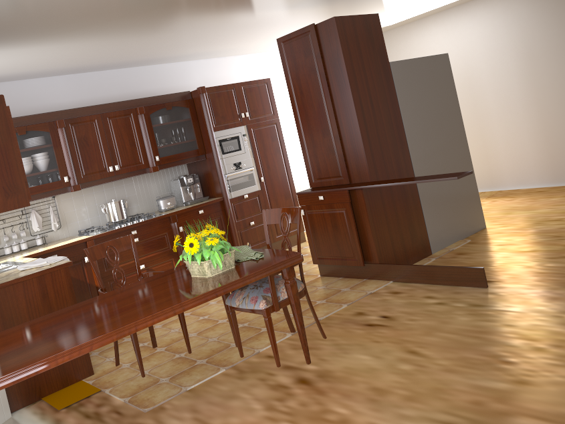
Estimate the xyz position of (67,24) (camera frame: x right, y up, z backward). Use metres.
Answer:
(-1.52, 1.32, -4.02)

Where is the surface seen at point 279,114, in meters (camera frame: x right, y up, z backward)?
(-0.04, 1.30, -7.79)

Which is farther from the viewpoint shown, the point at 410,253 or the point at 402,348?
the point at 410,253

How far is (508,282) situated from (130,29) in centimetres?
343

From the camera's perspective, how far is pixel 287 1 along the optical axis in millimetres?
4930

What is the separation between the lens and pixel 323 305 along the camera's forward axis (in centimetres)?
462

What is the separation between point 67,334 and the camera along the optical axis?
2.45 metres

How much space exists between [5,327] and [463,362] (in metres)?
2.82

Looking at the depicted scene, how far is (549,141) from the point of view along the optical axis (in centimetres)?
711

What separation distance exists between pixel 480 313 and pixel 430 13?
5044mm

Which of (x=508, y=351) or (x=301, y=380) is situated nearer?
(x=508, y=351)

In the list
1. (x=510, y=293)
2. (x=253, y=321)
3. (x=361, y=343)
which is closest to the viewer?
(x=361, y=343)

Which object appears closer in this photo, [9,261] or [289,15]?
[9,261]

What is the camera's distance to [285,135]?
7851 mm

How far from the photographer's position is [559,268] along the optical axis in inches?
168

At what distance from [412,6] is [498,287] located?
3858mm

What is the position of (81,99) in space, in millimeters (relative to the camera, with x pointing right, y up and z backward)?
(-2113, 1175, -6088)

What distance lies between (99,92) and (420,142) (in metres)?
3.39

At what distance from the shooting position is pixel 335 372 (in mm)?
3403

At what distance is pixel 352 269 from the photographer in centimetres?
515

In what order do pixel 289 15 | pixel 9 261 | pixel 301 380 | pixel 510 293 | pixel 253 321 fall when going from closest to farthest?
pixel 301 380, pixel 510 293, pixel 253 321, pixel 9 261, pixel 289 15

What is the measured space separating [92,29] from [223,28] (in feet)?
4.79

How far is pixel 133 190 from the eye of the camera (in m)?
6.43
